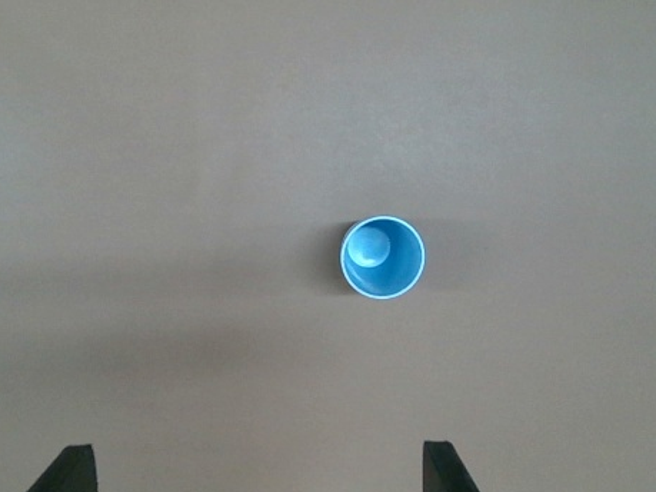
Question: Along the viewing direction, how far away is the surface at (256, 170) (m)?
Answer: Approximately 0.614 meters

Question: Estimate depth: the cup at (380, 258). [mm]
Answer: Approximately 618 millimeters

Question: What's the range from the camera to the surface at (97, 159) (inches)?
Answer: Approximately 23.8 inches

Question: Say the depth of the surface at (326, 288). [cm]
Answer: Approximately 63.1 centimeters

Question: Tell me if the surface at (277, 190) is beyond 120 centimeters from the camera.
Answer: No

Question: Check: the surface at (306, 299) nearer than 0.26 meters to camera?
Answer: No

